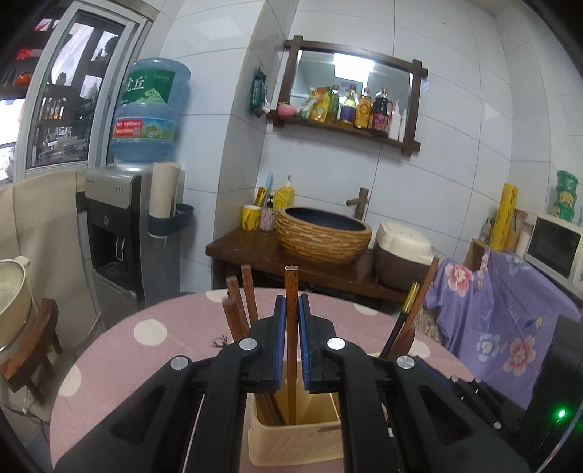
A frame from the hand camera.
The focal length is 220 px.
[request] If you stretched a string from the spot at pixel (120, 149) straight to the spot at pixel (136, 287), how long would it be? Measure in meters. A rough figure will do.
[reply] 0.49 m
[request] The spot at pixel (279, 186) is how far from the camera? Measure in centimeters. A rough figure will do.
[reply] 112 cm
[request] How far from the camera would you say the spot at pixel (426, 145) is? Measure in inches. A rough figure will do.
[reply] 36 in
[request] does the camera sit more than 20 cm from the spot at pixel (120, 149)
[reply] Yes
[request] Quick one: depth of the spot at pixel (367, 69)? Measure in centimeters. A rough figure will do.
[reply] 85 cm
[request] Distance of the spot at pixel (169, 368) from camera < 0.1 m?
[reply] Yes
